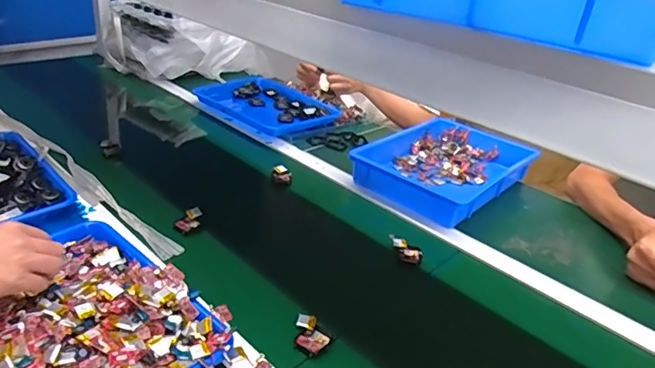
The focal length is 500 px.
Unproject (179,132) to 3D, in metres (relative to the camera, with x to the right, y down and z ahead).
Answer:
(-0.424, -0.147, 1.408)

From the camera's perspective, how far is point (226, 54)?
1.37 metres

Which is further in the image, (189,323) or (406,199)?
(406,199)

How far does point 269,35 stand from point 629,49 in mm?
263

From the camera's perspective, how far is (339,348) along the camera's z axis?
0.60m

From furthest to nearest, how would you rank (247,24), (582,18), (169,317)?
1. (169,317)
2. (247,24)
3. (582,18)

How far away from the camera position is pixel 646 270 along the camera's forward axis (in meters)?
0.75

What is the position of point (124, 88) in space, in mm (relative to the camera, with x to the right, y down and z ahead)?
(-558, -261, 1336)

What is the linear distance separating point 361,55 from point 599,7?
0.526ft

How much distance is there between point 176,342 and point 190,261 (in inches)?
8.15

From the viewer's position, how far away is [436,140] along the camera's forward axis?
111.8 cm

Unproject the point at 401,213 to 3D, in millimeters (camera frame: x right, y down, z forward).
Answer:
(128, 52, 894)

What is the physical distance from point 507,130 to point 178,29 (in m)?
1.13

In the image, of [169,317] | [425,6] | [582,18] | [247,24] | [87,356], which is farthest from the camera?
[169,317]

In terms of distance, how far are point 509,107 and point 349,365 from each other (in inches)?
15.26

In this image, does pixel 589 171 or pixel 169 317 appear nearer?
pixel 169 317

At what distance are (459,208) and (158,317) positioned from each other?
20.17 inches

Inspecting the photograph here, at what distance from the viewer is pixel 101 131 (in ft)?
4.87

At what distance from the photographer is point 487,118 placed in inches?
12.62

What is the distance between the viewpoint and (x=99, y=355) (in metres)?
0.48

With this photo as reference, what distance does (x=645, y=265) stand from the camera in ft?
2.47

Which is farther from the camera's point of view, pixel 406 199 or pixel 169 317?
pixel 406 199

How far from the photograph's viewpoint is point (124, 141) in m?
1.53
